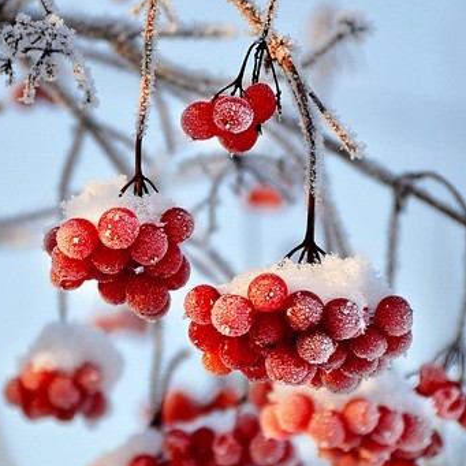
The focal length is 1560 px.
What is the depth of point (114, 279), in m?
0.374
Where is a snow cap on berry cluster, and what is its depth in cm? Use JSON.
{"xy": [323, 280], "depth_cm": 36.9}
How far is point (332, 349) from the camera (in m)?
0.363
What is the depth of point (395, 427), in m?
0.434
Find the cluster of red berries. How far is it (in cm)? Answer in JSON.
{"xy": [294, 330], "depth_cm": 36.6}
